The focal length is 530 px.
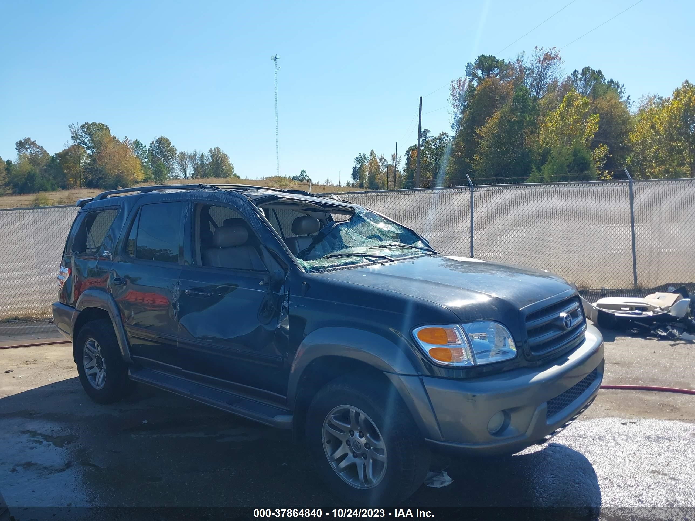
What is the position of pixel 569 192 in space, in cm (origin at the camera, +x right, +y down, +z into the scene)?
(413, -126, 980)

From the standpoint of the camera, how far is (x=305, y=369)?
3371 mm

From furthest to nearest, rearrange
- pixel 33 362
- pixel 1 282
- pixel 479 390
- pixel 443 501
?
pixel 1 282 > pixel 33 362 > pixel 443 501 > pixel 479 390

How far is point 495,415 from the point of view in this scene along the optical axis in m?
2.82

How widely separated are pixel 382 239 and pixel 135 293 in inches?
88.5

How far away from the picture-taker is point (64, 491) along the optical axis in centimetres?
359

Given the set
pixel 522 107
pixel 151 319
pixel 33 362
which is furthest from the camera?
pixel 522 107

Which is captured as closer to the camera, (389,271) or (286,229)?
(389,271)

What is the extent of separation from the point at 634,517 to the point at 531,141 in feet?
156

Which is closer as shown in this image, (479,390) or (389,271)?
(479,390)

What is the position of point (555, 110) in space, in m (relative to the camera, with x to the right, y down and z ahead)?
(19.24, -13.91, 48.75)

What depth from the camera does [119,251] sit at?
496cm

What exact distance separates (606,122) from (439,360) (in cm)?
6049

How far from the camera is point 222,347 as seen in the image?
155 inches

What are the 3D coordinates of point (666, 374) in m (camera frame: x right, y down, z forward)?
(3.45, 1.23, 5.70)

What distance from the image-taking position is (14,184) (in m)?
51.7

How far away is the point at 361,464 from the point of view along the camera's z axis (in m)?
3.17

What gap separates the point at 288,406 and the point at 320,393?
0.35 meters

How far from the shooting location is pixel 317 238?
13.7ft

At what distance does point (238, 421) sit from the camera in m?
4.84

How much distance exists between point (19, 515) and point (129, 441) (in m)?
1.14

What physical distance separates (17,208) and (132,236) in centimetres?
621
